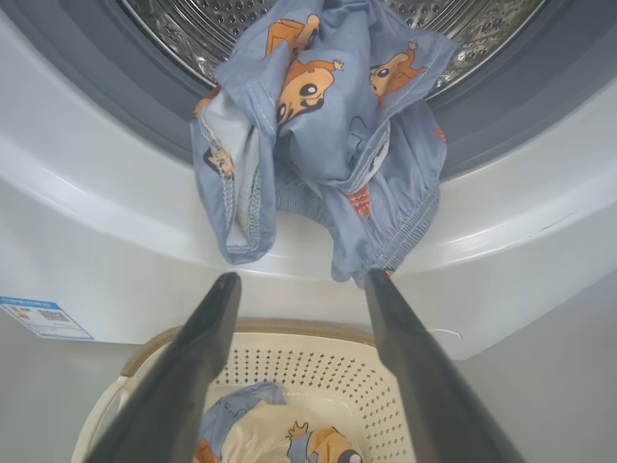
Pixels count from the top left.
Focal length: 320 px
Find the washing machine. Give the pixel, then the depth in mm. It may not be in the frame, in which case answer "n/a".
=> (x=28, y=211), 205 millimeters
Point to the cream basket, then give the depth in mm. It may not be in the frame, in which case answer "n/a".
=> (x=312, y=373), 393 millimeters
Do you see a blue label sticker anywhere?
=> yep
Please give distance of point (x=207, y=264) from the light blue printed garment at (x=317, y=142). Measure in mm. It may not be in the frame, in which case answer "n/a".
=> Somewhere around 157 millimeters.
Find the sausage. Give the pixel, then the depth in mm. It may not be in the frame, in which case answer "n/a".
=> n/a
